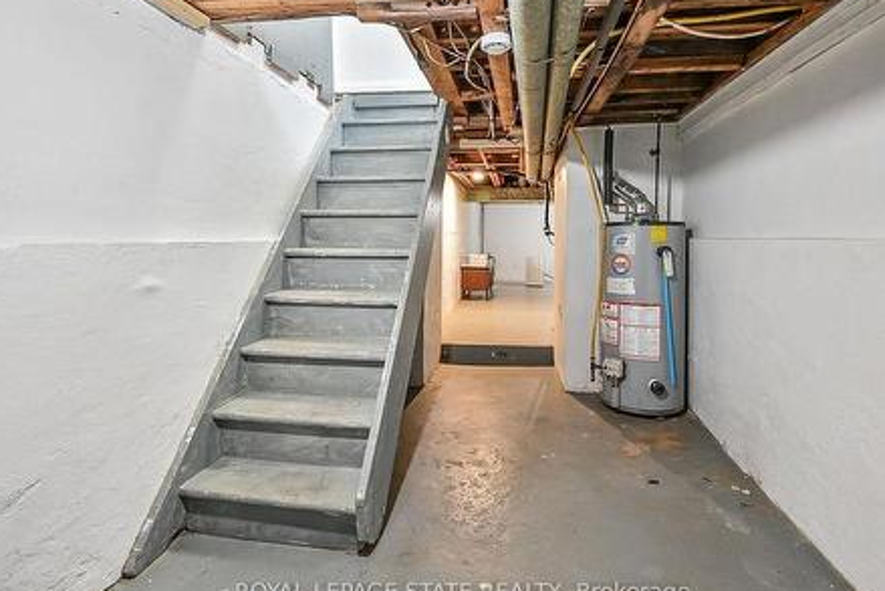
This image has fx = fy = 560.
Operator: Across, is the gas water heater bigger than 0.85 ft? (yes/no)
Robot: yes
